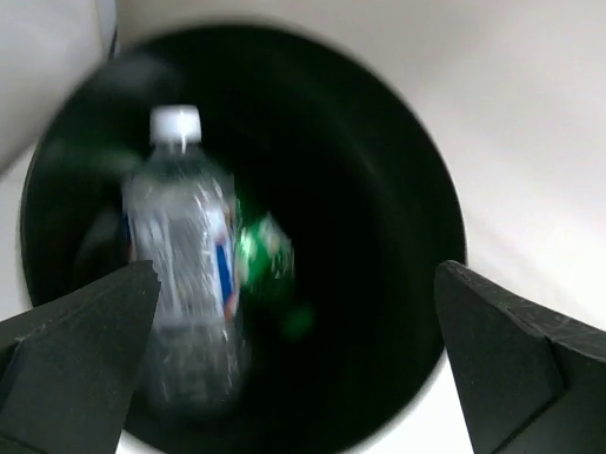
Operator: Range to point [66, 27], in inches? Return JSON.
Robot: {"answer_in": 16.0}
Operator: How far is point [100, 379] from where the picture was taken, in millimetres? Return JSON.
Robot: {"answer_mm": 113}
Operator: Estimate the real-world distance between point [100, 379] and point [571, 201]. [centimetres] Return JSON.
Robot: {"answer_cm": 40.8}
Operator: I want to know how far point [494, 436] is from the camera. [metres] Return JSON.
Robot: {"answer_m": 0.101}
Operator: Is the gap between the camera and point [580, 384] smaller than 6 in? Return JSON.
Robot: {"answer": true}
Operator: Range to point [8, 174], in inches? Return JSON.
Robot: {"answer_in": 15.7}
